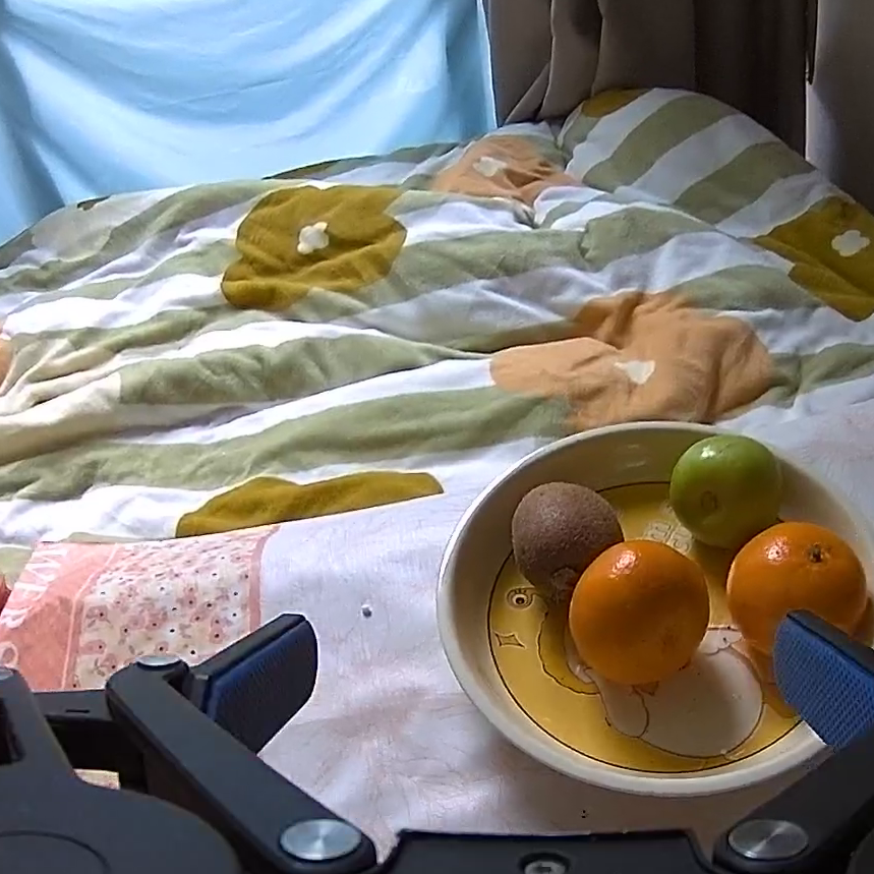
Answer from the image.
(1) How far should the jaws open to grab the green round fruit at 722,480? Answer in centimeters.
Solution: About 5.3 centimeters
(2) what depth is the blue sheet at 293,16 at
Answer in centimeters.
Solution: About 124.2 centimeters
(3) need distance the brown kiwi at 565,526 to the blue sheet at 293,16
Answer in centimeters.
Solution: About 135.6 centimeters
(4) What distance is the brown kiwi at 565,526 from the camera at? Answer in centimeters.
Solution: About 33.2 centimeters
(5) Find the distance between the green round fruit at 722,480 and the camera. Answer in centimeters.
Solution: About 34.7 centimeters
